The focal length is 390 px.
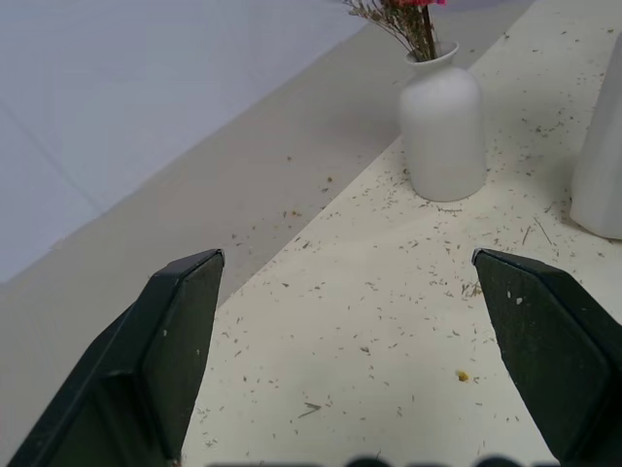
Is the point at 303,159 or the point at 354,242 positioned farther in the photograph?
the point at 303,159

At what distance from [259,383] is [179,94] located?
53.9 centimetres

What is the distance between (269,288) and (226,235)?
0.122 m

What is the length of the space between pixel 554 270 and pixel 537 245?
0.271 m

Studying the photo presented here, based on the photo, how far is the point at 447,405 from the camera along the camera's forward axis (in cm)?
24.8

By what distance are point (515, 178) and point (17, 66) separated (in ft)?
2.044

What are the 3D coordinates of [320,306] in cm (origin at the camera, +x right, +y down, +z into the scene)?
(0.8, 6.5, 34.4)

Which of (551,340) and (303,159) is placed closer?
(551,340)

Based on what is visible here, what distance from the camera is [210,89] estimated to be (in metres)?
0.699

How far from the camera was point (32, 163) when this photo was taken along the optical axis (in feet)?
1.762

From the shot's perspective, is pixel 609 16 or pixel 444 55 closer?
pixel 444 55

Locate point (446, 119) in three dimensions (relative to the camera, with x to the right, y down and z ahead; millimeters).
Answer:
(118, -100, 330)

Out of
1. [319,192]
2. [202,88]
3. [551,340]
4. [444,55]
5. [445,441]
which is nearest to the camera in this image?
[551,340]

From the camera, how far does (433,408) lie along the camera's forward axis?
0.819 feet

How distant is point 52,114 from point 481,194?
575mm

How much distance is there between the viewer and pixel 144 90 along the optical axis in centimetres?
61.7

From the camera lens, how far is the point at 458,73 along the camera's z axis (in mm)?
325

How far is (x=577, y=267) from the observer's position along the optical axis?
28.6cm

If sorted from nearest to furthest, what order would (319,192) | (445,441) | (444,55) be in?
1. (445,441)
2. (444,55)
3. (319,192)

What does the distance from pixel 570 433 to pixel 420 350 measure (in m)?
0.222

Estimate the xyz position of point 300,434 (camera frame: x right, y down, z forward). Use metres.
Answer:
(-0.007, 0.141, 0.268)

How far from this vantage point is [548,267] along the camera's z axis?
8.1 centimetres

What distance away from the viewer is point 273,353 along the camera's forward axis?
32.5cm
